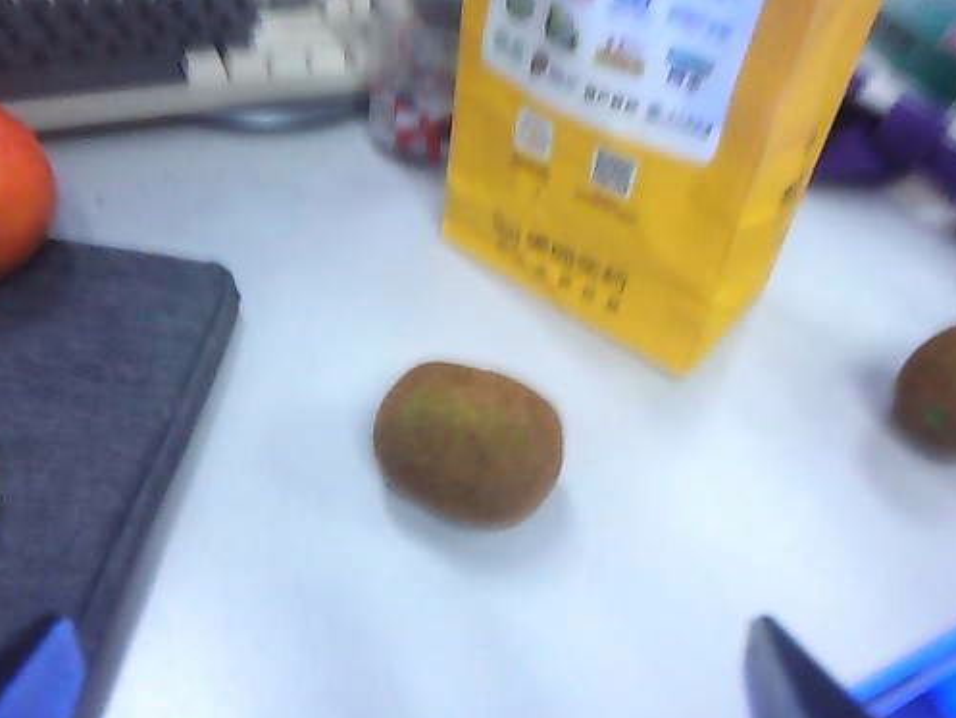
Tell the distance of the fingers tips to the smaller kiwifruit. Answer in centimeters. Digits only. 20.5
